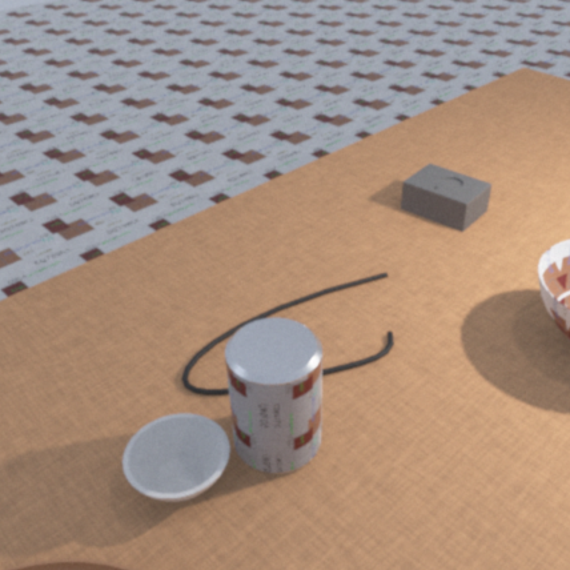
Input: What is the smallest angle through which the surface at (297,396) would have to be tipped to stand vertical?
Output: approx. 0°
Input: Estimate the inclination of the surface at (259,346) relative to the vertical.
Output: approx. 90°
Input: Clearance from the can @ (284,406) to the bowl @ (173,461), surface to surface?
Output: approx. 8 millimetres
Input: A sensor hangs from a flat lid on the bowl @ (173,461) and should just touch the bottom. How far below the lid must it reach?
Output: approx. 29 millimetres
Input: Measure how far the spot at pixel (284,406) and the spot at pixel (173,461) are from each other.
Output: approx. 123 millimetres
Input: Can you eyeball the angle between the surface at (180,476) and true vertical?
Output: approx. 90°
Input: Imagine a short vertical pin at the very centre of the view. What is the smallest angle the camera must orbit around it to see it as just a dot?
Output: approx. 53°
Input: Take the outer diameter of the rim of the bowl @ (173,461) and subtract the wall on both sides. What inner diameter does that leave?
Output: approx. 75 millimetres
